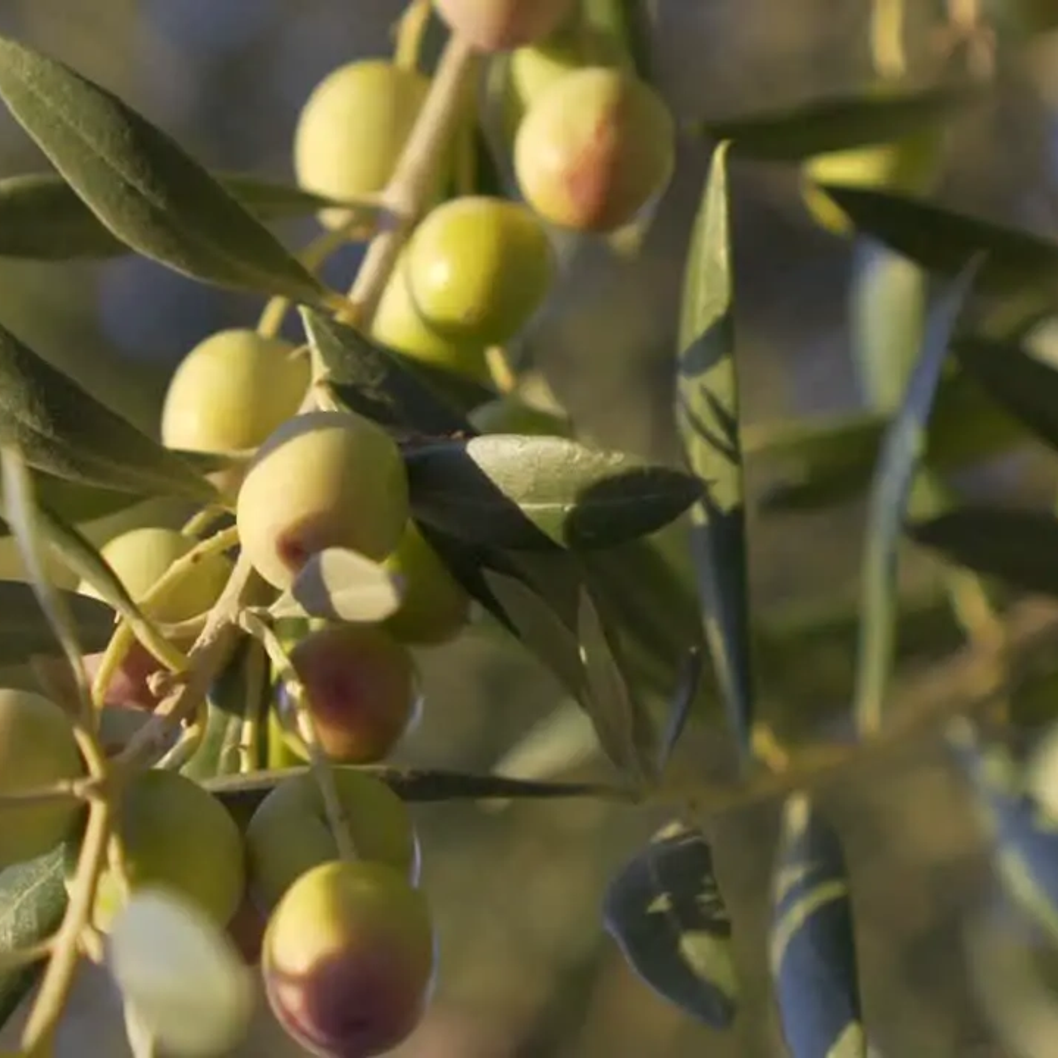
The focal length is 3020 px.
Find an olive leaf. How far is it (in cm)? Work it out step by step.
Location: (714, 443)
Endpoints: (714, 155), (742, 748)
Size in the image = sqrt((742 - 714)**2 + (748 - 155)**2) = 594 px
Physical size ~ 6.2 cm
Depth = focal length * physical size / size in the image = 3020 * 6.2 / 594 = 31.5 cm
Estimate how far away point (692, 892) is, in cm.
29.5
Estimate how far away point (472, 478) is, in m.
0.283
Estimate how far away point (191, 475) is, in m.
0.290
